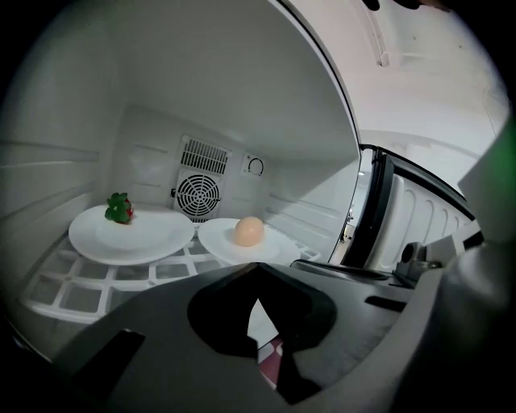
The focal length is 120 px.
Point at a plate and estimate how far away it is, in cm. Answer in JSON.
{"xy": [156, 232], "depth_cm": 11.8}
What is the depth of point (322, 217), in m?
0.214
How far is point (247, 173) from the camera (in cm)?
27.6
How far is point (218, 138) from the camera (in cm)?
21.3
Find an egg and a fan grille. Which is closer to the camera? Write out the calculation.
Egg: at (250, 230), depth ≈ 15.7 cm
Fan grille: at (197, 193), depth ≈ 20.8 cm
Depths: 15.7 < 20.8
Closer: egg
